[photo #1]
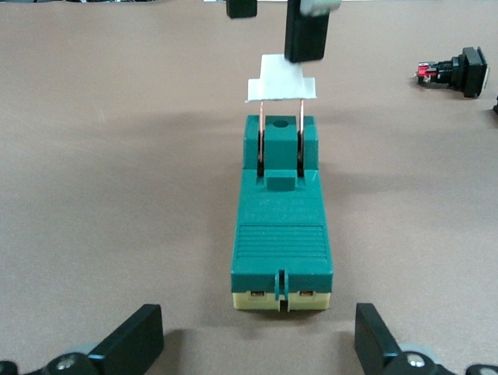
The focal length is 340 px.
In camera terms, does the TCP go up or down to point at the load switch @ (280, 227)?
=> up
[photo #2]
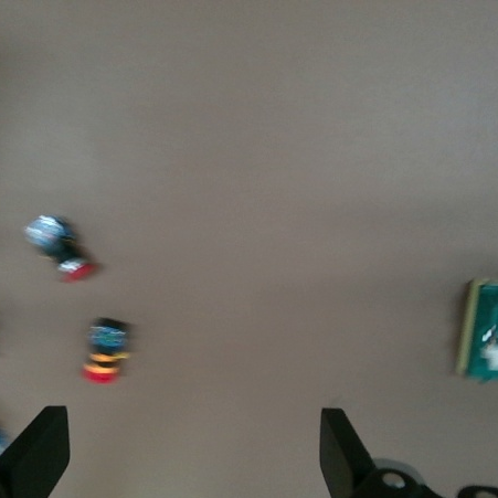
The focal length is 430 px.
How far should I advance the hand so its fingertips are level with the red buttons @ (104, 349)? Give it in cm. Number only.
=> 34.8
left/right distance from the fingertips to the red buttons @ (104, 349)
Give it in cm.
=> 13.1 left
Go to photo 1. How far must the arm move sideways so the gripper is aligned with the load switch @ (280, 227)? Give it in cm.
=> 1.1 right
